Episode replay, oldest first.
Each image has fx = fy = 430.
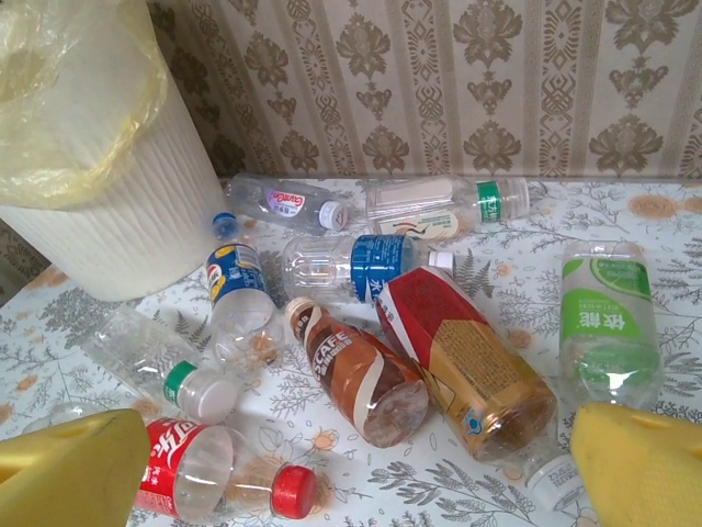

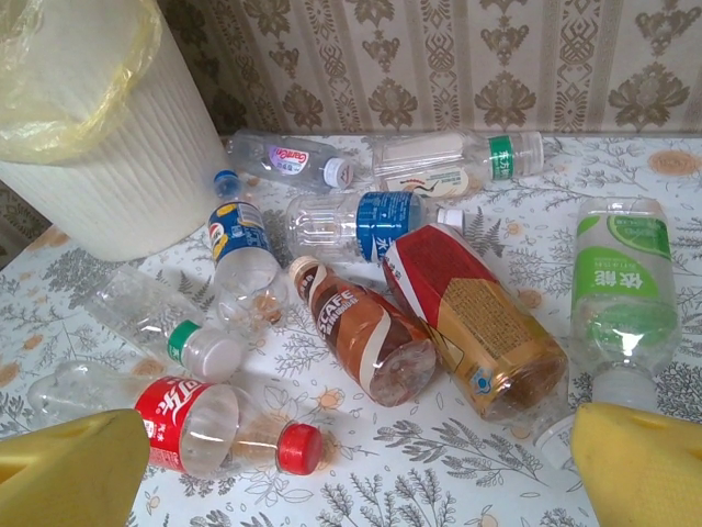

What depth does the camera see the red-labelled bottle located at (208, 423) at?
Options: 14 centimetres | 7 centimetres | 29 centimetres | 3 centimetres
29 centimetres

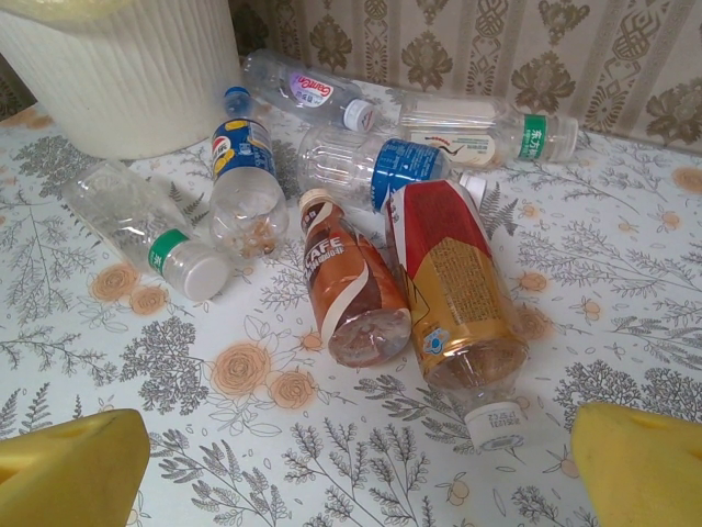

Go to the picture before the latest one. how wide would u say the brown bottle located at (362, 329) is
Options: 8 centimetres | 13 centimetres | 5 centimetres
5 centimetres

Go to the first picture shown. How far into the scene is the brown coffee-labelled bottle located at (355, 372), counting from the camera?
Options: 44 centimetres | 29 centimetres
29 centimetres

